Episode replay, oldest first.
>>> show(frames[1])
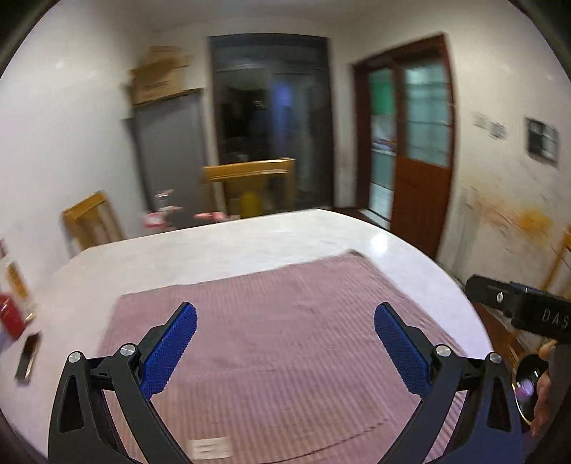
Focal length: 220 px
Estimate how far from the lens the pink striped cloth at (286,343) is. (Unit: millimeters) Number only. 314
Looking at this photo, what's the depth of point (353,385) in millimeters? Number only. 237
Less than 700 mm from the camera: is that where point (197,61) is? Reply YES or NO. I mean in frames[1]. NO
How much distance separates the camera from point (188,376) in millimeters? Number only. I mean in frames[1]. 253
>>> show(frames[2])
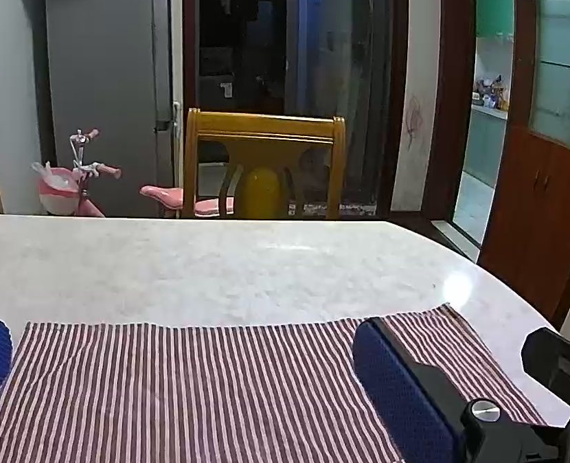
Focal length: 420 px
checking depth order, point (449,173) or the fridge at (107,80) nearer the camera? fridge at (107,80)
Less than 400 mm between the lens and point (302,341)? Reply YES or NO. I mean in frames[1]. YES
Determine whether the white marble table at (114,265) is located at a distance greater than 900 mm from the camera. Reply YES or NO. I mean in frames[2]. NO
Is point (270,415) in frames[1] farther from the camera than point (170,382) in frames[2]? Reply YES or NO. NO
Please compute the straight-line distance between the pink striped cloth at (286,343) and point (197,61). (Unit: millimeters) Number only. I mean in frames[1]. 2832
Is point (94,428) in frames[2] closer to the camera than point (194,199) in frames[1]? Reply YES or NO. YES
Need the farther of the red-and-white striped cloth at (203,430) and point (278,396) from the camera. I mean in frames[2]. point (278,396)
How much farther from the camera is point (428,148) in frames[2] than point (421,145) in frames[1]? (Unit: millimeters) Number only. 1249
